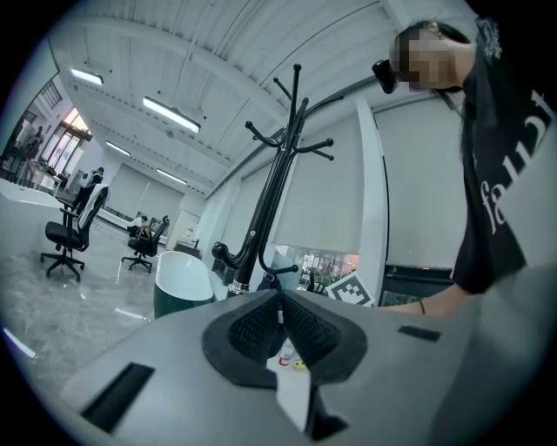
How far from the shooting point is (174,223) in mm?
3614

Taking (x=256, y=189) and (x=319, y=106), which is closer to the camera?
(x=319, y=106)

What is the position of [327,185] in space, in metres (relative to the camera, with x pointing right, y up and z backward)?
(0.386, 0.308, -1.011)

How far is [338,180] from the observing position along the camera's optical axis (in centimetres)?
95.1

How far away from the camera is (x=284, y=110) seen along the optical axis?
59.04 inches

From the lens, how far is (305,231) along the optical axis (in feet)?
3.259

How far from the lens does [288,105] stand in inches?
58.01

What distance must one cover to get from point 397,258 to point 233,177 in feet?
10.873

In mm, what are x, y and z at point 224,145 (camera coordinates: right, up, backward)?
(-1192, 1688, -2482)

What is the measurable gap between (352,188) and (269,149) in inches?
68.02

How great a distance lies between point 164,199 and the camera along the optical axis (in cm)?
338.0

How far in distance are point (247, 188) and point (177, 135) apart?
208.7 cm

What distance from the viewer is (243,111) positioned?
65.80 inches

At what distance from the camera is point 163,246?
11.717 feet

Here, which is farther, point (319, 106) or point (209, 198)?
point (209, 198)

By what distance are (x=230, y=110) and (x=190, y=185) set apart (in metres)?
3.122
